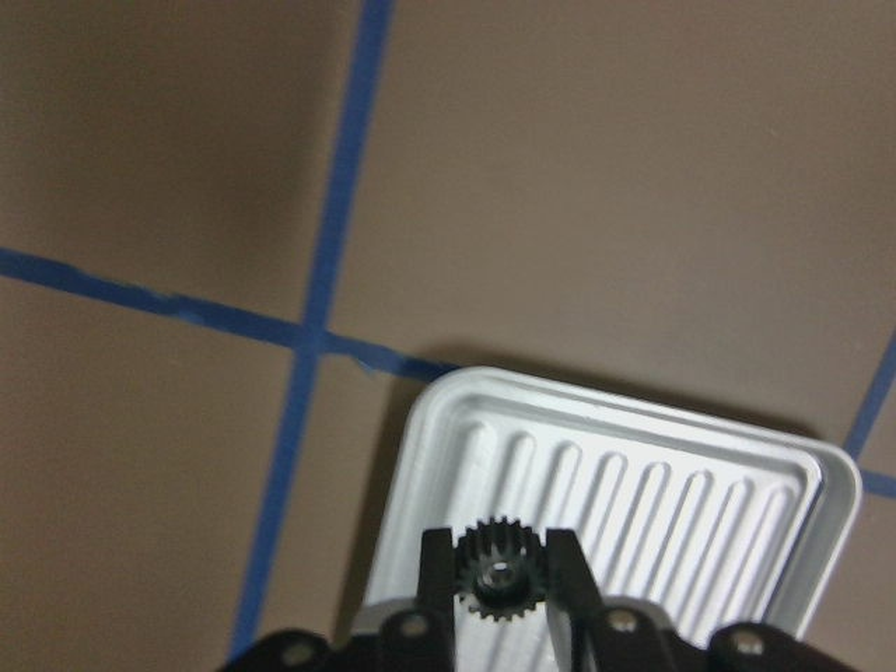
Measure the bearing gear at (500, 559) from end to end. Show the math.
Real size ≈ 2.2 cm
Endpoints: (500, 520), (500, 618)
Apparent size = 618 - 520 = 98 px
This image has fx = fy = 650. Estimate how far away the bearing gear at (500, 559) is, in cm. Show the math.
Depth = focal length · real size / apparent size = 650 · 2.2 / 98 = 14.6 cm
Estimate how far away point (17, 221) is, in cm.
22.4
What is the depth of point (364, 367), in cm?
25.1
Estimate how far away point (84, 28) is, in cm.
20.9
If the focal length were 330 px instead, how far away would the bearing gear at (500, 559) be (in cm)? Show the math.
Depth = focal length · real size / apparent size = 330 · 2.2 / 98 = 7.4 cm
